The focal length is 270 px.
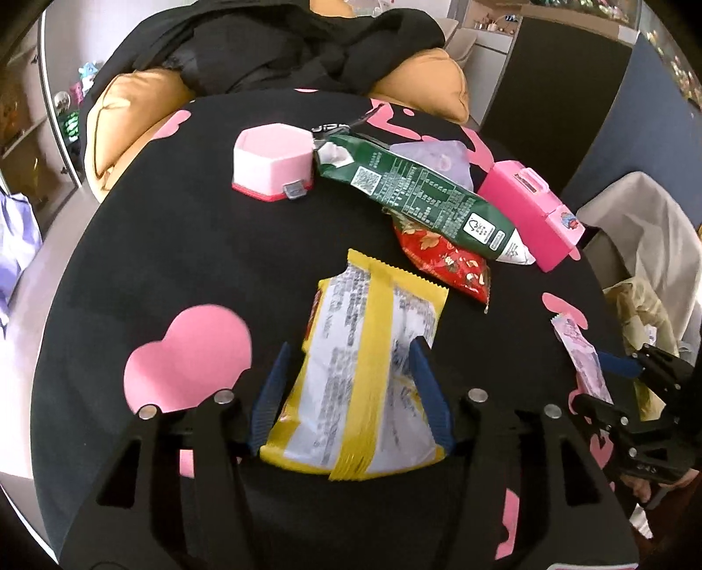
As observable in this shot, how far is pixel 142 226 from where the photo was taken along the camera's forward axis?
0.15 metres

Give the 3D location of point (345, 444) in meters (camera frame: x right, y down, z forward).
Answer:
(-0.001, 0.061, 0.086)

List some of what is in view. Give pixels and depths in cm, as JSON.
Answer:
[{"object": "pink hexagonal box", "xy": [274, 160], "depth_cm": 16.1}, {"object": "red wrapper", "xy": [447, 259], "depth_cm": 15.2}]

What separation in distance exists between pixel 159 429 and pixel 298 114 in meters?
0.32

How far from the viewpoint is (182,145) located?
206 millimetres

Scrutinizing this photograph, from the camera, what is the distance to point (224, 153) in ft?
0.68

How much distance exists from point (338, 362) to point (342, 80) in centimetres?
50.5

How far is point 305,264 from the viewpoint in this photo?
0.513ft

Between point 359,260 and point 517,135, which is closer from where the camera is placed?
point 359,260

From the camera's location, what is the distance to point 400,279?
0.463 feet

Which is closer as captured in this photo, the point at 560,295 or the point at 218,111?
the point at 560,295

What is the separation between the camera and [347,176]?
0.549 ft

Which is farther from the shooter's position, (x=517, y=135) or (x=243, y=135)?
(x=517, y=135)

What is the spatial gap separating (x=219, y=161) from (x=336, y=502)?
0.25m

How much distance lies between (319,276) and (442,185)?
97 mm

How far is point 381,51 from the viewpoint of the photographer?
13.58 inches

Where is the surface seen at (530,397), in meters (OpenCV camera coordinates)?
(0.118, 0.076, 0.132)

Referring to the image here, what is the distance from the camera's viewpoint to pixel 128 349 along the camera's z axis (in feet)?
0.34
